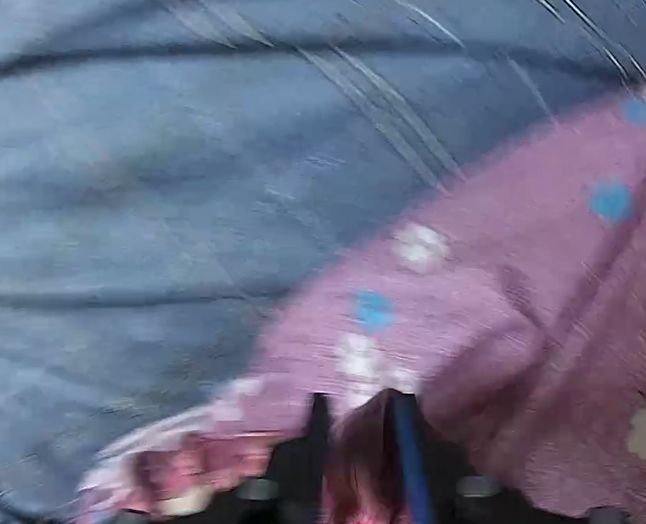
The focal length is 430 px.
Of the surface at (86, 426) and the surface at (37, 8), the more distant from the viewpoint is the surface at (86, 426).
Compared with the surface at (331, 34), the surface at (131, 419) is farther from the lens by 11.6 cm.
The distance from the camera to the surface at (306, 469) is 8.7 cm.
